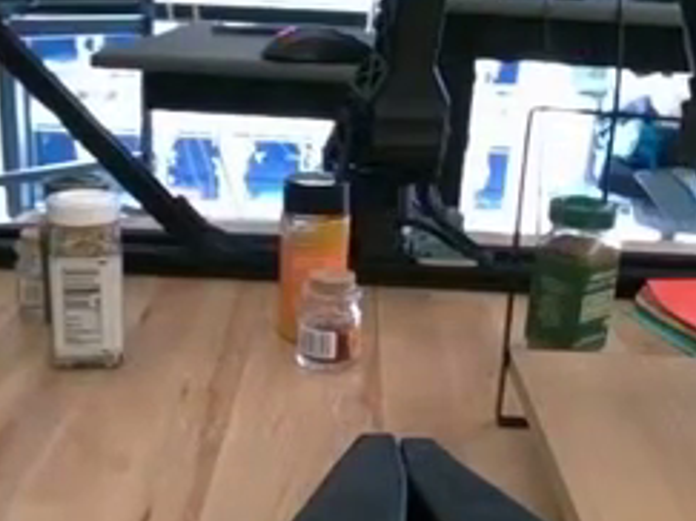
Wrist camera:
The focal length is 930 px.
[request] Which is closer to the camera if you compare the spot at pixel (153, 313) and the spot at pixel (474, 230)?
[reply] The spot at pixel (153, 313)
[request] Which is closer to the camera if you compare the spot at pixel (462, 170) and the spot at pixel (402, 493)?
[reply] The spot at pixel (402, 493)
[request] Which is closer to the camera if you compare the spot at pixel (221, 276) and the spot at pixel (236, 336)?
[reply] The spot at pixel (236, 336)
